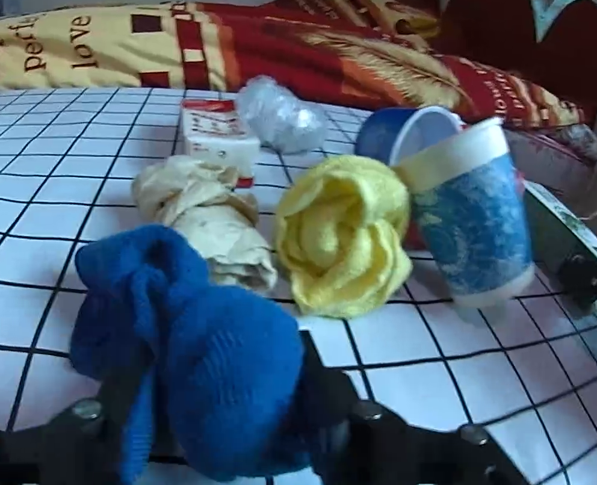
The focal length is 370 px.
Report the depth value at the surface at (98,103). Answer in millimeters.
Maybe 361 mm.
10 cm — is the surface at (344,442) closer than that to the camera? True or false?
True.
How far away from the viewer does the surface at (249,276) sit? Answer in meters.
Roughly 0.160 m from the viewpoint.
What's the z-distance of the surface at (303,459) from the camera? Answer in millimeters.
I'd say 89 mm.
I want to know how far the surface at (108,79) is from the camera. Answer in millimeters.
441 mm or so.
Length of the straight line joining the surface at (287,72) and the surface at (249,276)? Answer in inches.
Around 17.1 in, point to point.
